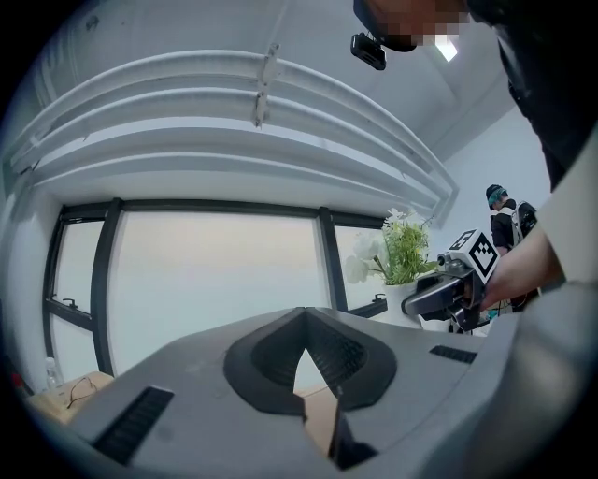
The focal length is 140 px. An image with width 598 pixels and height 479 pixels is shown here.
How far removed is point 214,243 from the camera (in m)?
0.81

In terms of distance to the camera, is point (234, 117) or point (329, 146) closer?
point (234, 117)

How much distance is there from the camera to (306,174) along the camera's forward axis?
2.813 ft

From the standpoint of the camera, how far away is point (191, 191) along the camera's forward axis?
0.73 m

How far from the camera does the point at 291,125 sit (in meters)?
0.66

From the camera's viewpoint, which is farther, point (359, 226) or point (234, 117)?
point (359, 226)

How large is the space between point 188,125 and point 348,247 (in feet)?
4.58

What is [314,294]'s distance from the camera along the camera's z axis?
3.118 ft

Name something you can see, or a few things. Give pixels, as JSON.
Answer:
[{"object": "flowers", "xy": [397, 248]}]

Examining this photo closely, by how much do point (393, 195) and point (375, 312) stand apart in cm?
108.4

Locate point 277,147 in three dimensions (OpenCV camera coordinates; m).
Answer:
(-0.142, -0.578, 0.799)

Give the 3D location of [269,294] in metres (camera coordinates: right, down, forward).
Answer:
(-0.193, 0.348, 0.838)

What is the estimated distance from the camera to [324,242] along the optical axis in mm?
1066

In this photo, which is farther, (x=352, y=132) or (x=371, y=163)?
(x=371, y=163)

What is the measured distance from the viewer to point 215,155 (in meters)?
0.69

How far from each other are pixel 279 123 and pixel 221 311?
1098 millimetres

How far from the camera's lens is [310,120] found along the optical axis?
638mm

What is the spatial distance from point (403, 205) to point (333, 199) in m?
0.81
